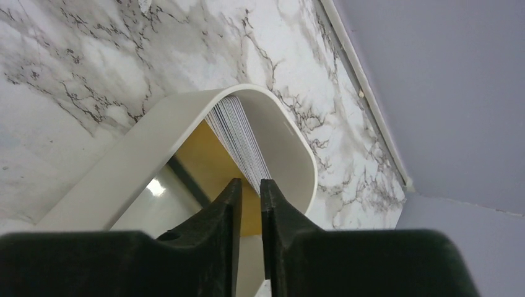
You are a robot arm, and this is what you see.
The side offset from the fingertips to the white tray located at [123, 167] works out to 6 centimetres left.
